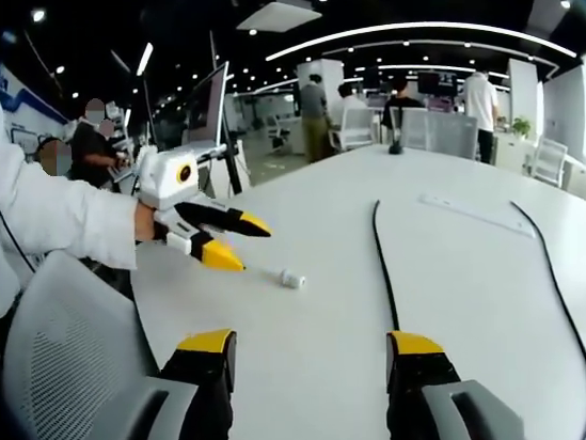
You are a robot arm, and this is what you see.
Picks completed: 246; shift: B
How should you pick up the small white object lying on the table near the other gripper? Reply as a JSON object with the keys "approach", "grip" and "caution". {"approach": "from above, once the other gripper is clear", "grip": "light pinch between the fingertips", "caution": "it may roll if nudged"}
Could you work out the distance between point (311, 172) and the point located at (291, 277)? Just about 51.1 cm.
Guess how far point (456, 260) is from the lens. 27.7 cm, roughly.
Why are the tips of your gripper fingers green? They're yellow, not green.
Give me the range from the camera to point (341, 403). Roughly 14.8 cm from the viewpoint.
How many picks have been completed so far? 246 picks
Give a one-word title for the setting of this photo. Office
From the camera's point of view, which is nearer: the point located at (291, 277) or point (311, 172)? Closer: the point located at (291, 277)
